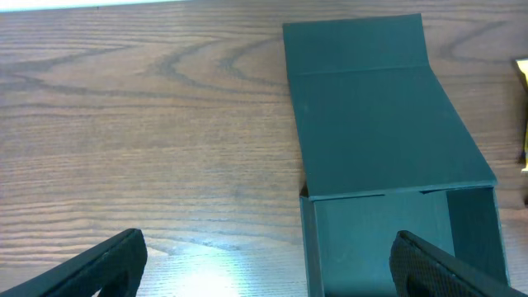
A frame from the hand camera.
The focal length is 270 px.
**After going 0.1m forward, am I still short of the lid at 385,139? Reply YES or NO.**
YES

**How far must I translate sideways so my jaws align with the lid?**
The side-to-side move that centers the gripper on the lid is 0.137m right.

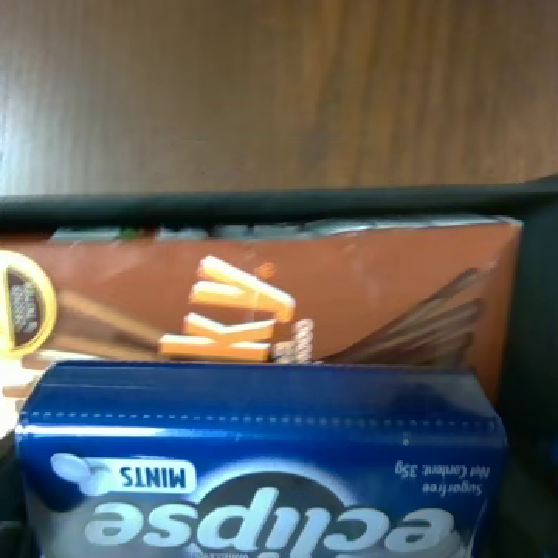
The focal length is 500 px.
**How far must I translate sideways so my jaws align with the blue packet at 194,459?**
The side-to-side move that centers the gripper on the blue packet is 0.008m left.

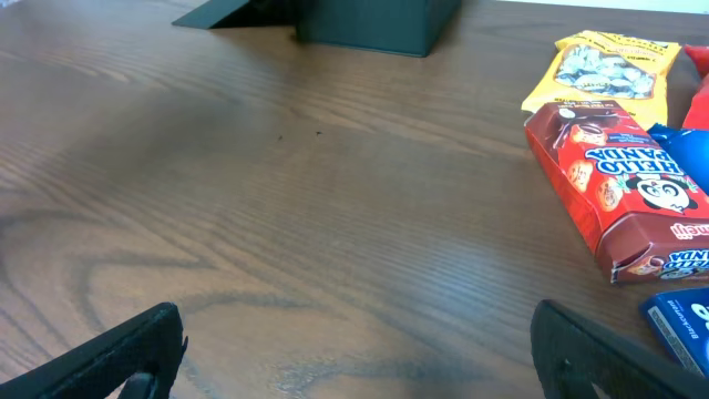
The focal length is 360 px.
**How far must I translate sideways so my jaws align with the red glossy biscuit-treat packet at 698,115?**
The side-to-side move that centers the gripper on the red glossy biscuit-treat packet at 698,115 is 0.282m right.

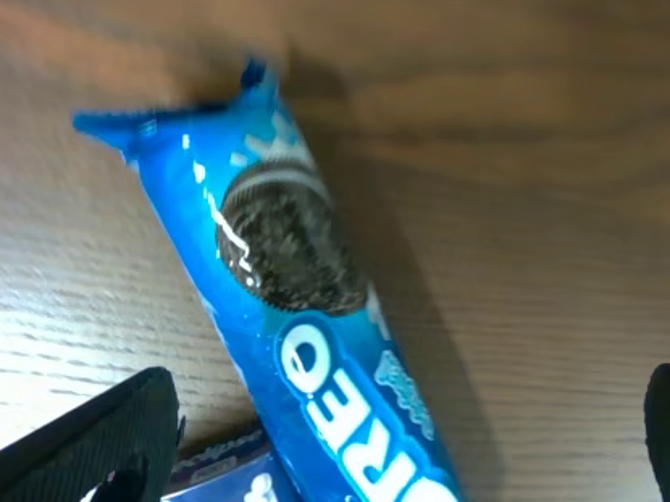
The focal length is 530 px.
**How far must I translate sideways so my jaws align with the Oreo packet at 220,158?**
The side-to-side move that centers the gripper on the Oreo packet at 220,158 is 0.045m left.

